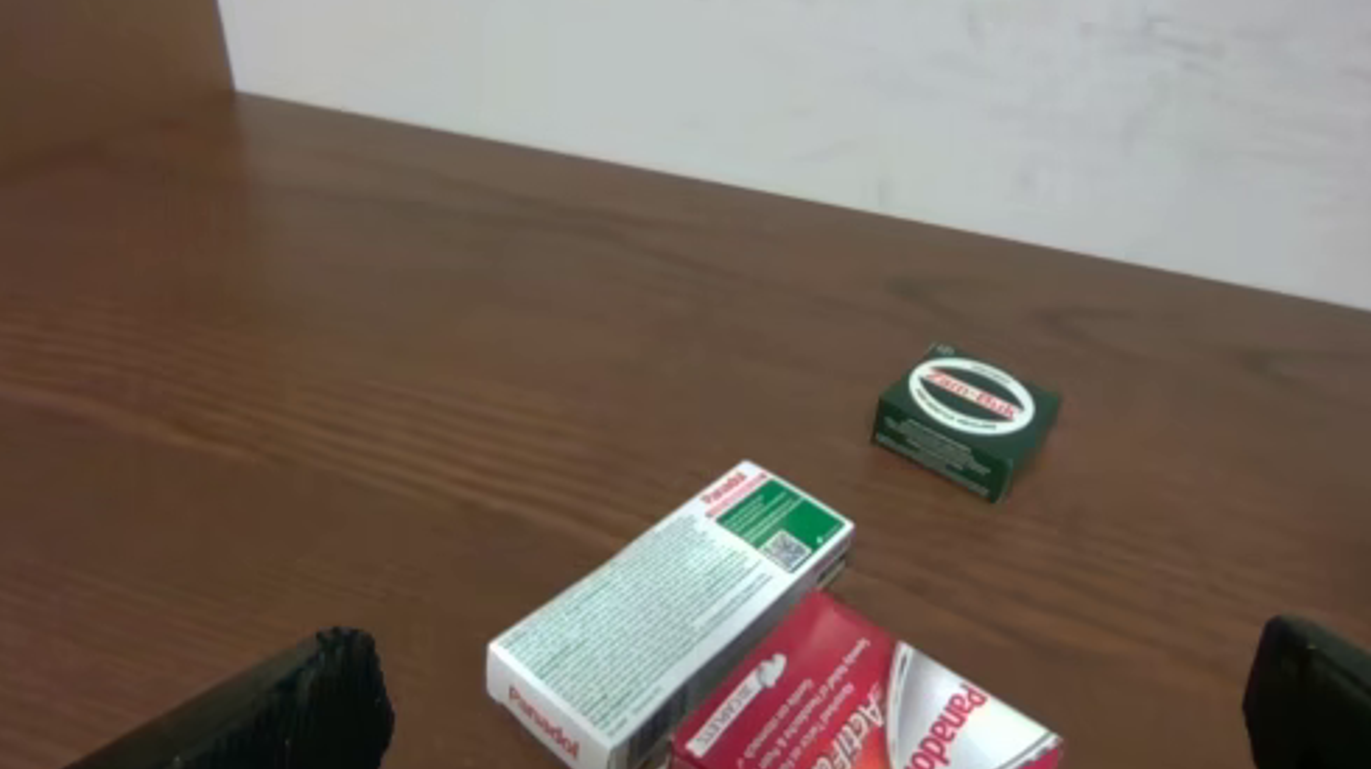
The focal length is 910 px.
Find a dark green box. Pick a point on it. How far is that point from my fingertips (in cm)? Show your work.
Where the fingertips would meet: at (786, 670), depth: about 9.5 cm
Dark green box: at (966, 418), depth: about 38.5 cm
Ahead = object depth - fingertip depth = 38.5 - 9.5 = 29.0 cm
Right of the fingertips: about 7.3 cm
Down from the fingertips: about -0.5 cm
Total distance = sqrt(ahead^2 + right^2 + down^2) = sqrt(29.0^2 + 7.3^2 + (-0.5)^2) = 29.9 cm
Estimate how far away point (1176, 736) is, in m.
0.292
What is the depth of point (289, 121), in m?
0.645
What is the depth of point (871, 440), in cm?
40.7
